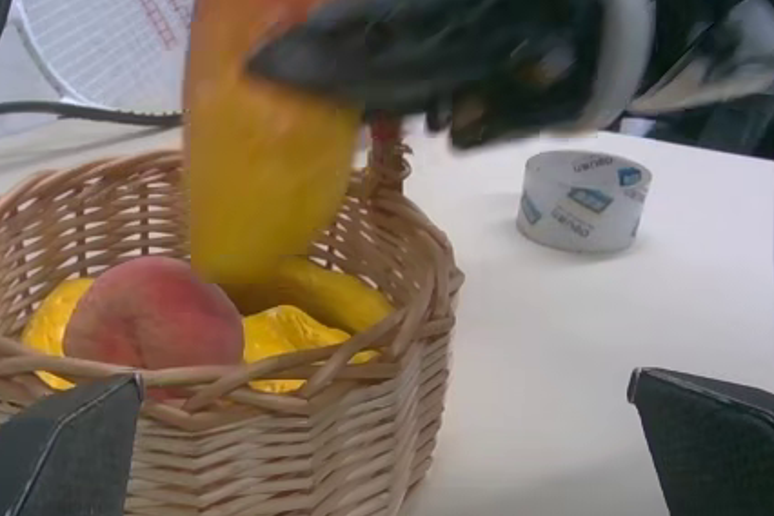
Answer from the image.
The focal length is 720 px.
Prompt: If the tape roll must end up exactly halfway across the photo, which way does it travel, left or right?
a. left b. right
Response: a

Prompt: When the peach is spotted after the tape roll during a straight side-to-side glance across the photo, toward which side, left or right, is the glance moving?
a. left b. right
Response: a

Prompt: If the screen darkens row by row starting at the top, which of the tape roll or the peach goes dark first?
a. the tape roll b. the peach
Response: a

Prompt: If depth is the z coordinate along the optical axis, pointing away from the lens, is the depth of the tape roll lower than that of the peach?
a. no b. yes
Response: a

Prompt: Splitting the image down the middle, would the right piece hold more or less of the peach than the left piece?
a. more b. less
Response: b

Prompt: If this image loads line by line from the top down, which of the peach or the tape roll appears on screen first?
a. the peach b. the tape roll
Response: b

